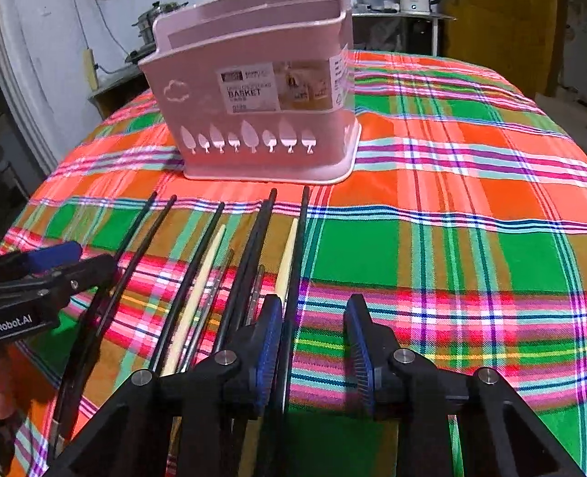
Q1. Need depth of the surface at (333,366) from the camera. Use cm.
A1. Looks like 11.5 cm.

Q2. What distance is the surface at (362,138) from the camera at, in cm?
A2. The depth is 22.2 cm.

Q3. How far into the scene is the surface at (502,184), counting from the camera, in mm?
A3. 159 mm.

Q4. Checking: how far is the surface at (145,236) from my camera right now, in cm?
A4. Depth: 19.0 cm.

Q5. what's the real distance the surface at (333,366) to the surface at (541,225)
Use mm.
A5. Somewhere around 157 mm.

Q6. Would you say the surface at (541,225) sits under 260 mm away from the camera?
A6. yes

